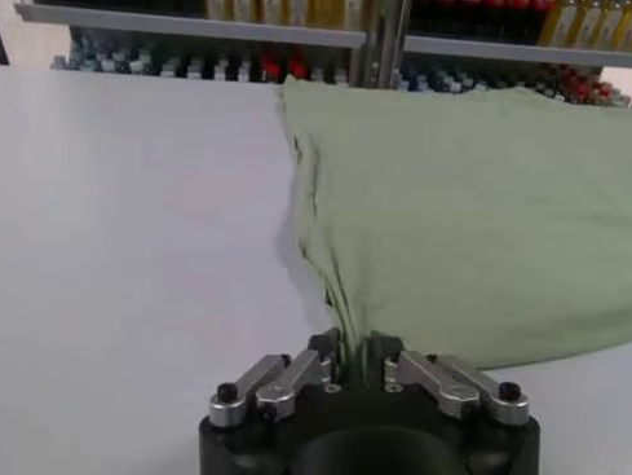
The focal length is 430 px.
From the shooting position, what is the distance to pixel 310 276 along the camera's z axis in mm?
285

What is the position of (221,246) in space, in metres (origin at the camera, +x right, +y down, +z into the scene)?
(-0.066, 0.006, 0.301)

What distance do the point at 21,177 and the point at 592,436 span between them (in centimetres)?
42.7

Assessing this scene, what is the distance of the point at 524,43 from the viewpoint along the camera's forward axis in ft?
4.057

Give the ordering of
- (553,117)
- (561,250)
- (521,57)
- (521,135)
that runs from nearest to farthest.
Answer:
(561,250), (521,135), (553,117), (521,57)

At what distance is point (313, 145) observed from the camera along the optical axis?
1.412ft

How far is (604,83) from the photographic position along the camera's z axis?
1.475 meters

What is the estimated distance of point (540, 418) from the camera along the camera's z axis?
21.5cm

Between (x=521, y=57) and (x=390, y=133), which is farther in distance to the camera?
(x=521, y=57)

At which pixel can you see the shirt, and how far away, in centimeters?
(509,207), 37.3 centimeters

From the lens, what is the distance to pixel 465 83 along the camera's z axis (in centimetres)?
133.3

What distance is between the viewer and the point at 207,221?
1.052 feet

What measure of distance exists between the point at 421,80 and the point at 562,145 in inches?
37.62

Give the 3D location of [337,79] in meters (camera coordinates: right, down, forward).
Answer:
(0.068, -0.480, 1.304)

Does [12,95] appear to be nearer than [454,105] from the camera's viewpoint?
Yes

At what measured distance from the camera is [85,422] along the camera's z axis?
0.196 metres

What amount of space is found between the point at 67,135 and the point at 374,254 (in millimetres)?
313

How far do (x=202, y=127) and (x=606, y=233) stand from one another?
1.282ft
